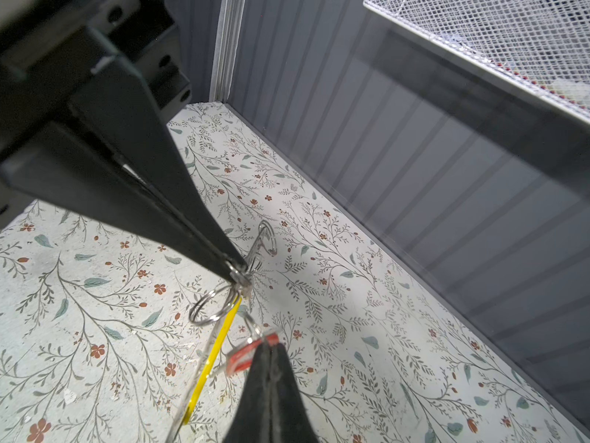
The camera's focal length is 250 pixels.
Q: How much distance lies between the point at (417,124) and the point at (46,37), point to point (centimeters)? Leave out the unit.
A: 55.8
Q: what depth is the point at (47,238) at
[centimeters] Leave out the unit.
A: 33.1
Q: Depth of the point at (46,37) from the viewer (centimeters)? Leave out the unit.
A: 6.0
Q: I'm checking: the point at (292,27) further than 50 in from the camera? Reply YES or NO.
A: NO
